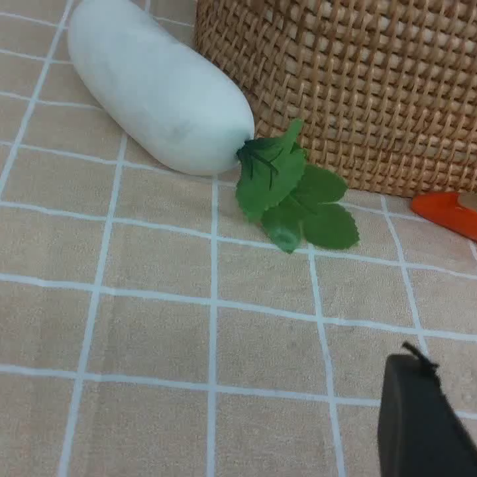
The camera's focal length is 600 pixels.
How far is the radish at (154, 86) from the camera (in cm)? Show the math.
Physical span ~ 5.3 cm
Opposite edges: (122, 126), (188, 47)
Span in the image = sqrt((188 - 122)**2 + (126 - 47)**2) = 103 px
Depth = focal length * physical span / span in the image = 600 * 5.3 / 103 = 30.9 cm
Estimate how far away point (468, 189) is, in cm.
33.7
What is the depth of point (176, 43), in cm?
30.8
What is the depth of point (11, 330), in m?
0.23
